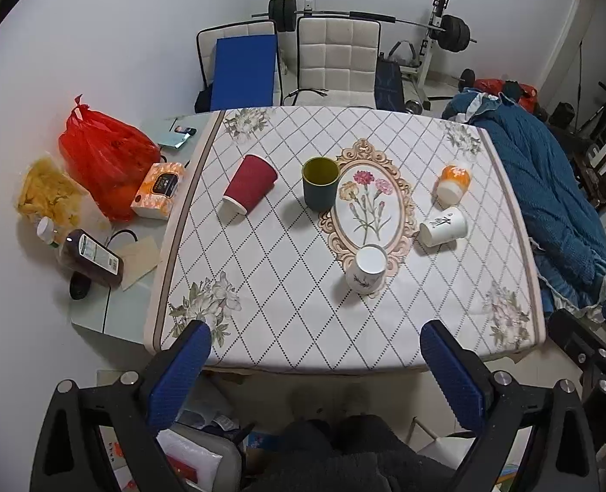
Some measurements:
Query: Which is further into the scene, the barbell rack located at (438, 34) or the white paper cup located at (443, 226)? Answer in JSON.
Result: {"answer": "barbell rack"}
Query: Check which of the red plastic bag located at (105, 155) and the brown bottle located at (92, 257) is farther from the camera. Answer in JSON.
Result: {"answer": "red plastic bag"}
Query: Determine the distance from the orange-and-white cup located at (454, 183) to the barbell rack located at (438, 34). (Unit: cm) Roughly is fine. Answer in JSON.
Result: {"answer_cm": 187}
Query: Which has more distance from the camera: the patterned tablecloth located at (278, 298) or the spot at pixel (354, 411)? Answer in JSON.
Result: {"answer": "spot at pixel (354, 411)"}
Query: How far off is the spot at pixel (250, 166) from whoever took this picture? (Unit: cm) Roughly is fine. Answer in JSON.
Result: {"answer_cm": 52}
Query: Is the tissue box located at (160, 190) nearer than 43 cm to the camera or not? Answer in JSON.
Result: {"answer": false}
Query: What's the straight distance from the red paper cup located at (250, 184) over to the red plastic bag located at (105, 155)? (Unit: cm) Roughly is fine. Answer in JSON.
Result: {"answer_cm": 38}
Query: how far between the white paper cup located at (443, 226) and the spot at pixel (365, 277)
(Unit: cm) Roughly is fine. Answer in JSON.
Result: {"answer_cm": 20}
